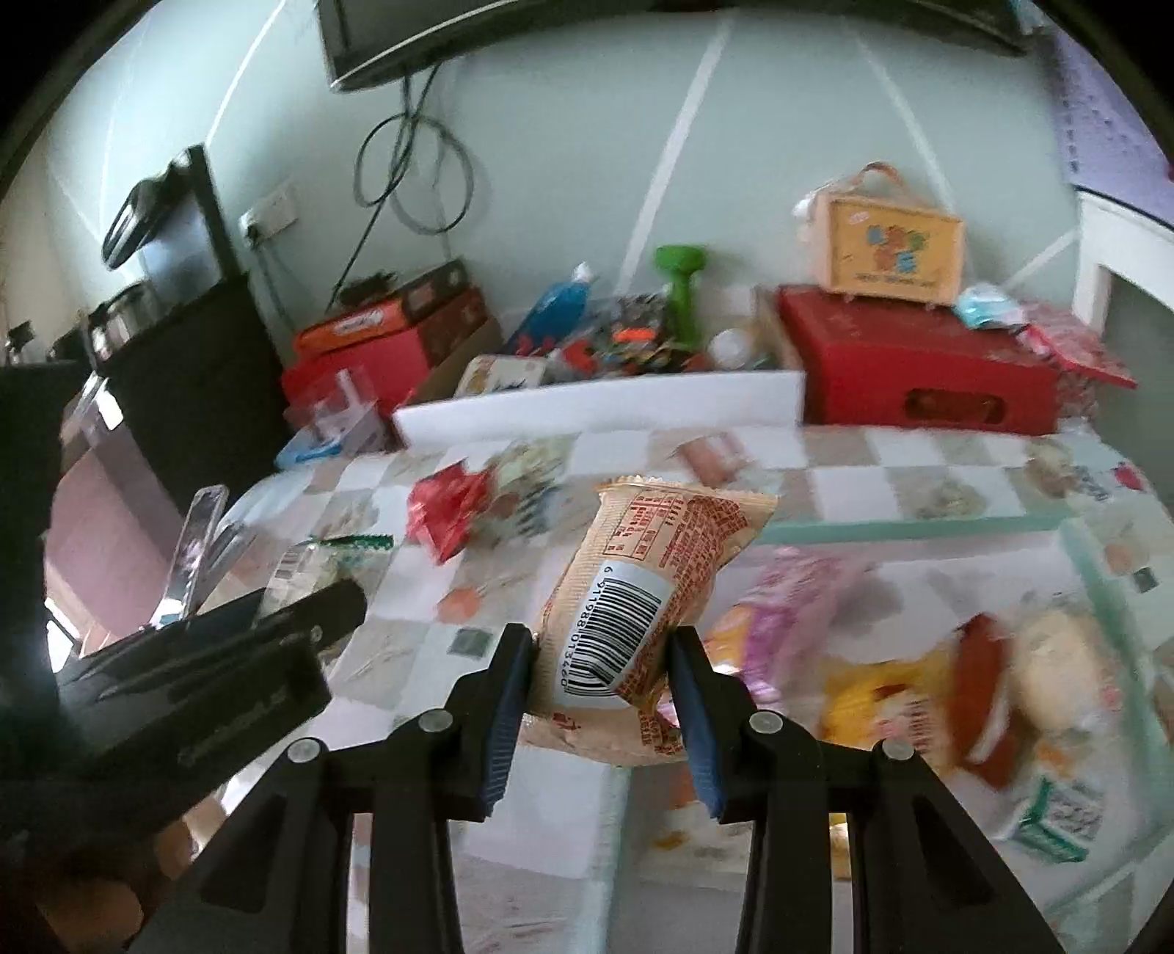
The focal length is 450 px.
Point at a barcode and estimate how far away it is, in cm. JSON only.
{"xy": [621, 614], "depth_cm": 10.5}
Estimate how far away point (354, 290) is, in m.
0.530
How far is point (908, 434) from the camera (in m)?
0.308
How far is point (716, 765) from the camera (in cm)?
6.7
